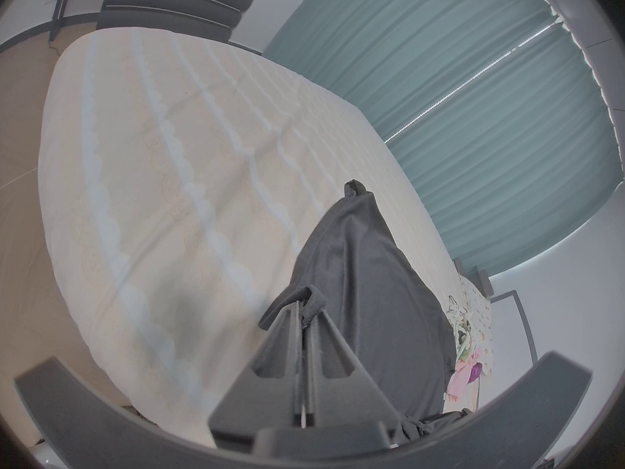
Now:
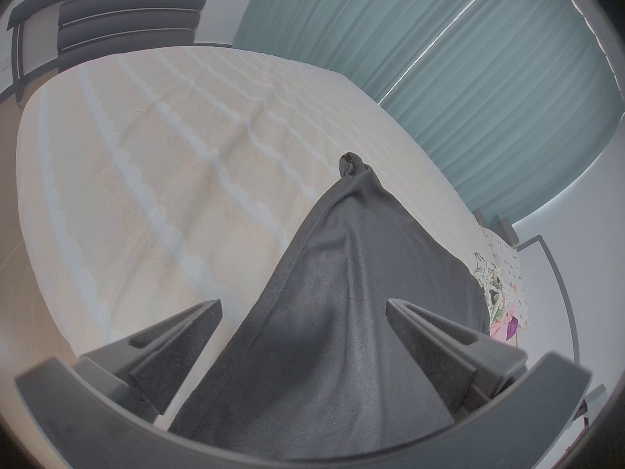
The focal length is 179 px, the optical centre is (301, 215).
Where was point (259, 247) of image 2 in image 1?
[274, 240]
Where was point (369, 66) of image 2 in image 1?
[383, 106]
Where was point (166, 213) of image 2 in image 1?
[202, 190]
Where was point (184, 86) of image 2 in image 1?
[228, 84]
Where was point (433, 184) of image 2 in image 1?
[420, 225]
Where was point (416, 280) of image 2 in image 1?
[394, 302]
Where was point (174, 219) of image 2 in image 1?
[209, 198]
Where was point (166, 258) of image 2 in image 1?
[196, 228]
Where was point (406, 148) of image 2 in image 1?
[402, 188]
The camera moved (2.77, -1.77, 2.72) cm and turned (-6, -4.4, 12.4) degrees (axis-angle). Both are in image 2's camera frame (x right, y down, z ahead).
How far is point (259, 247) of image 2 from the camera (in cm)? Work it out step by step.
Same point in image 1: (274, 240)
Lens distortion: small
Without the rotation = (274, 240) rotated by (6, 4.4, -12.4) degrees = (292, 225)
Parallax in x = 292 − 259 = 33 px
Pixels from centre = 292 − 301 = -9 px
Depth = (focal length × move right − pixels from centre × move ahead) ÷ parallax = (179 × 2.77 − (-9) × 2.72) ÷ 33 = (495.83 − (-24.48)) ÷ 33 = 520.31 ÷ 33 = 15.8 cm
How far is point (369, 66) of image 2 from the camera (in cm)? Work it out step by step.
Same point in image 1: (383, 106)
Lens distortion: too large to triangulate
Depth ≈ 111.6 cm
